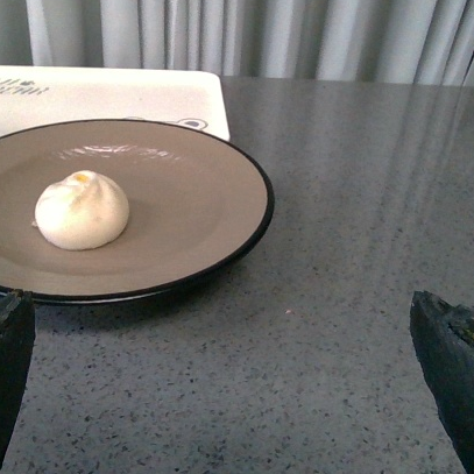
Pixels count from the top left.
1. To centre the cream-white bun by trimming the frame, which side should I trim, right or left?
right
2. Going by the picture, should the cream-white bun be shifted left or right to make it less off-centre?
right
